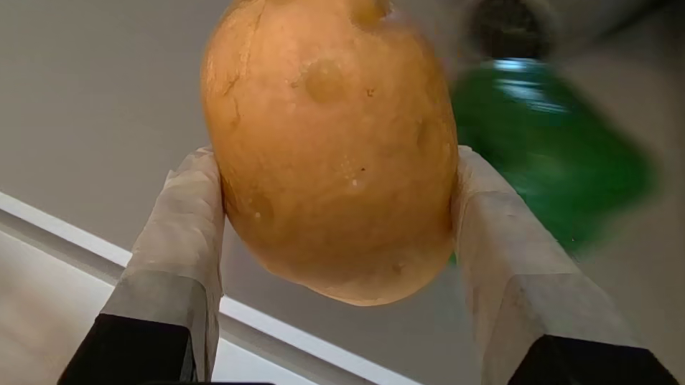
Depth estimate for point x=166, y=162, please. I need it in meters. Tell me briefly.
About 0.203 m from the camera.
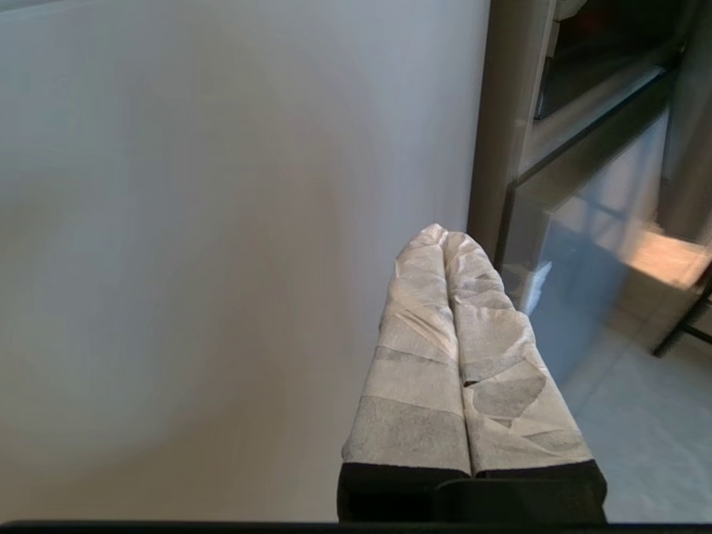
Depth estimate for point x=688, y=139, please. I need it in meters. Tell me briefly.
About 0.878 m from the camera.
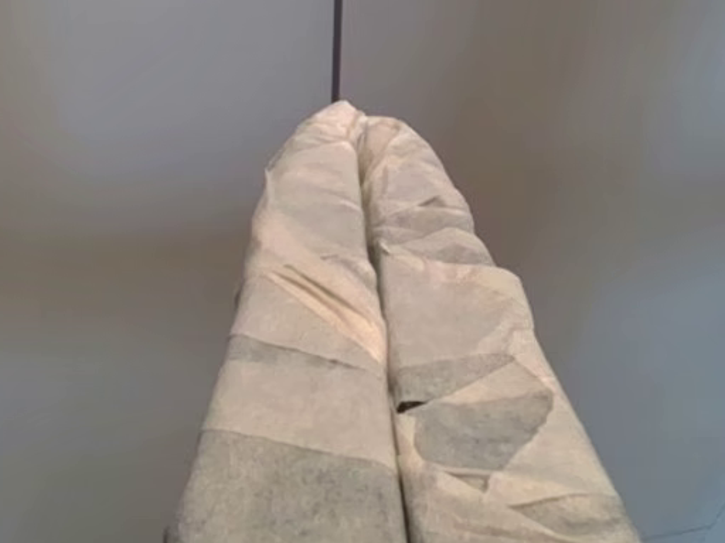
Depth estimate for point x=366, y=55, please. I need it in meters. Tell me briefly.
About 0.504 m from the camera.
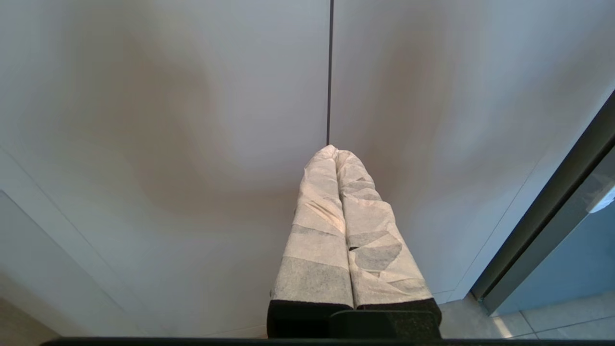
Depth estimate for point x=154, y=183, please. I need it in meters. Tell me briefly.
About 0.507 m from the camera.
